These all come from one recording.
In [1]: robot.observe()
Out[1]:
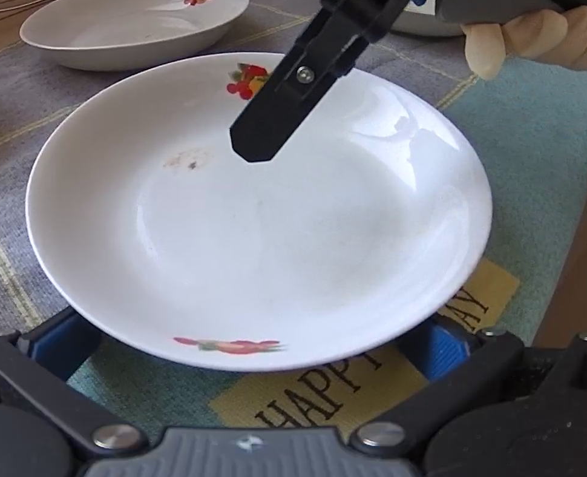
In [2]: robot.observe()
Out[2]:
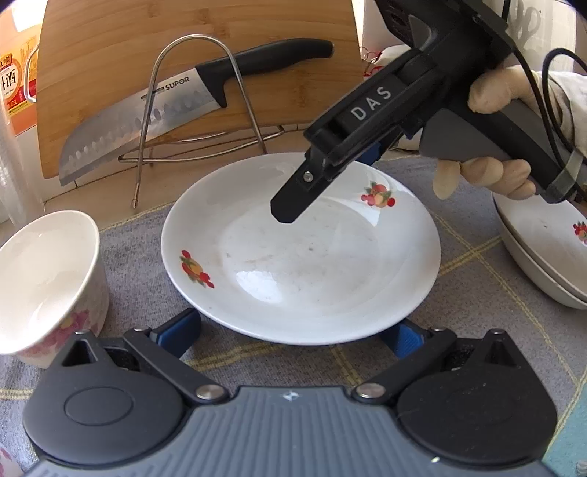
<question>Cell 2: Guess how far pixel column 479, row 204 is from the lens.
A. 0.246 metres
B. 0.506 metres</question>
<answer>A</answer>
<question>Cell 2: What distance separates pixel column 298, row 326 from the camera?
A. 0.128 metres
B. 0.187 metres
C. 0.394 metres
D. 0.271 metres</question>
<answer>A</answer>
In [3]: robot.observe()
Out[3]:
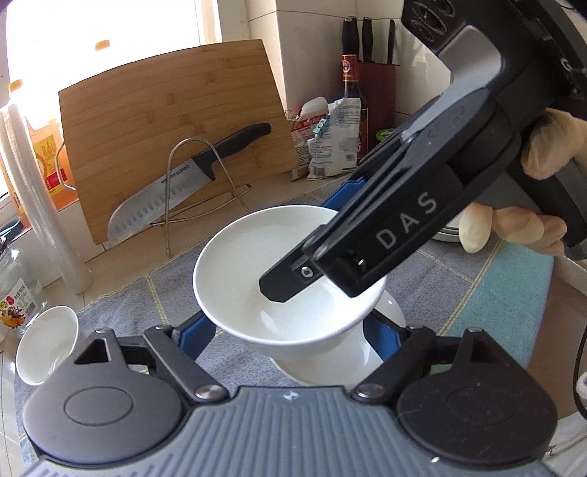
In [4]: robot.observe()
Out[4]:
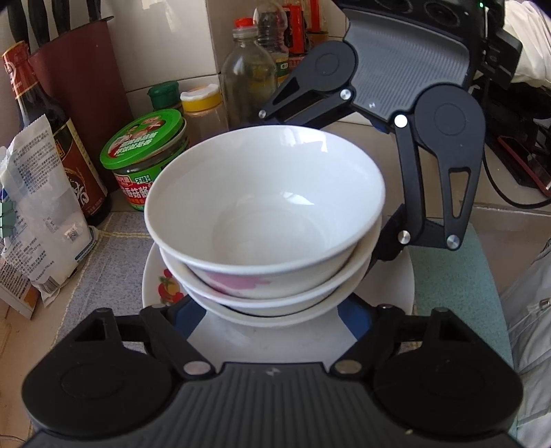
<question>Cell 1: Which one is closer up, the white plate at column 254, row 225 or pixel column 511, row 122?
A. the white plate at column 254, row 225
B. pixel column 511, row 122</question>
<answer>A</answer>
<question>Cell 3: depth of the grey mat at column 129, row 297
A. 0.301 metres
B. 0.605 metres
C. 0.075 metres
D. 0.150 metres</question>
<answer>A</answer>
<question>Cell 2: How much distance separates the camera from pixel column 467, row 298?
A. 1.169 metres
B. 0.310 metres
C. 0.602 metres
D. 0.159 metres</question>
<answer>D</answer>
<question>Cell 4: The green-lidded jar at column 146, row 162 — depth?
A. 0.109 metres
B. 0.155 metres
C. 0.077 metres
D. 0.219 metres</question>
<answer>D</answer>
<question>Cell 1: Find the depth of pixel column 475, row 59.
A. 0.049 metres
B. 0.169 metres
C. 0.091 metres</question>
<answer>B</answer>
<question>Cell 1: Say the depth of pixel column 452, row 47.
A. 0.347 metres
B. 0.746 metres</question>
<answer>A</answer>
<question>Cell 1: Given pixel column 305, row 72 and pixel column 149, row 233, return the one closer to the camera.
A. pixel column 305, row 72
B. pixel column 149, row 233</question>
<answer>A</answer>
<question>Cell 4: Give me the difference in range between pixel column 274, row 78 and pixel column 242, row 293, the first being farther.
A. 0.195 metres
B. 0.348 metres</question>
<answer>A</answer>
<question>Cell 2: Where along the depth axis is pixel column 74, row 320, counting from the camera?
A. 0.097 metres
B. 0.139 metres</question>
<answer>A</answer>
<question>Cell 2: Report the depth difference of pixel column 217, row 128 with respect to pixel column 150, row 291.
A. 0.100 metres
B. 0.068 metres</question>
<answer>B</answer>
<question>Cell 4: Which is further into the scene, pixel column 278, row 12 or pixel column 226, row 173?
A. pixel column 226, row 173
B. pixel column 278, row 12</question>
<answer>B</answer>
